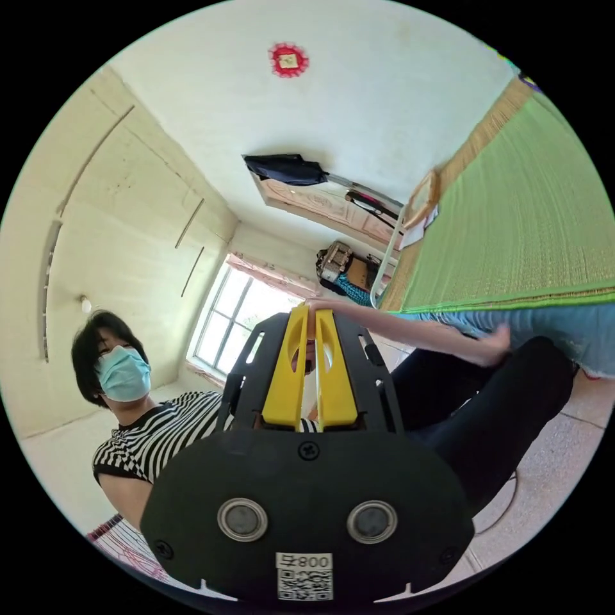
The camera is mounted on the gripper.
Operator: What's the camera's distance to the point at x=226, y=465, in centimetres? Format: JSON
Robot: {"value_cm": 3.8}
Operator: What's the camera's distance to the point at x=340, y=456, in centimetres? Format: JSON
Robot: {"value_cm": 4.3}
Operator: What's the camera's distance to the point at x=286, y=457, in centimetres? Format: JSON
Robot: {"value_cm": 4.3}
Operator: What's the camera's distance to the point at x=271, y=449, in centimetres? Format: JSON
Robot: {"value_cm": 4.4}
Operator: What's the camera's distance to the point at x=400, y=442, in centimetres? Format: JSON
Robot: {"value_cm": 4.5}
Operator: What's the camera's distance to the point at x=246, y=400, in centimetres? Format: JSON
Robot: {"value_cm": 6.3}
